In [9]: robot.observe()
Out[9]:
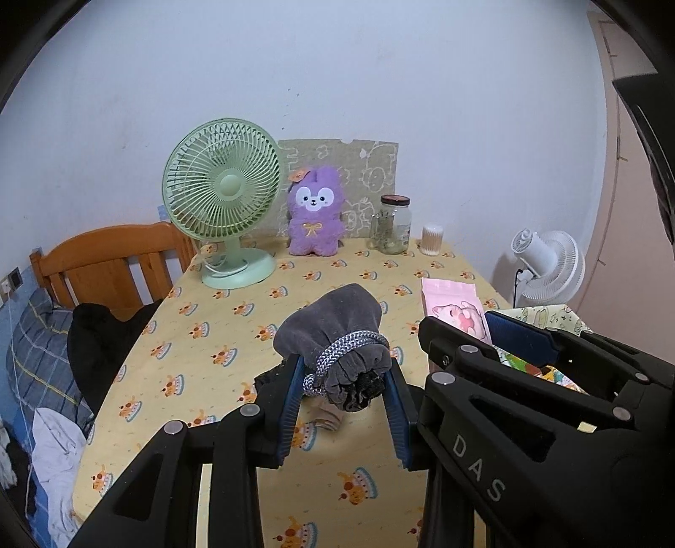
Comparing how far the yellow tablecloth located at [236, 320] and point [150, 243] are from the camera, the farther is point [150, 243].
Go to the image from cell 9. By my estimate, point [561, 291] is 567 millimetres from the camera.
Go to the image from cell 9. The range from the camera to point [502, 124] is 565 millimetres.
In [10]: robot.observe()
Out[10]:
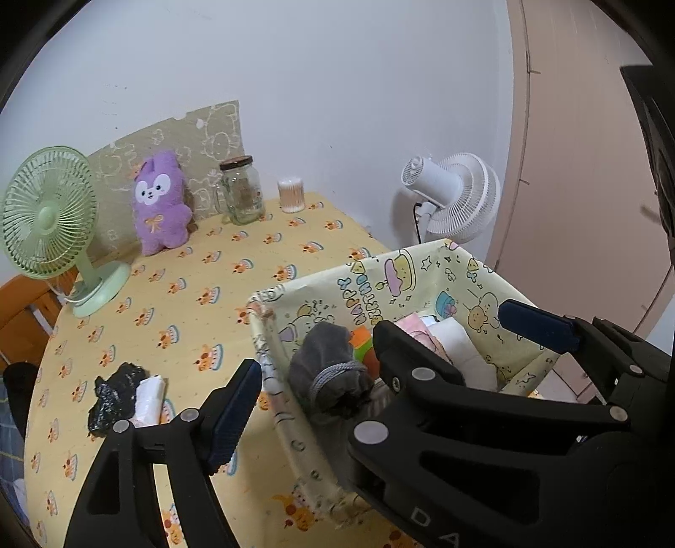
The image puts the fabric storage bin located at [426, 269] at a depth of 238 millimetres.
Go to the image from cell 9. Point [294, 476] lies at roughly 203 millimetres from the camera.
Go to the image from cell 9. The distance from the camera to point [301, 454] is 225 millimetres.
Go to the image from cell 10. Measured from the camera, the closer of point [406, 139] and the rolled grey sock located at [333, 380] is the rolled grey sock located at [333, 380].
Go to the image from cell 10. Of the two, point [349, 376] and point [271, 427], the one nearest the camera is point [349, 376].
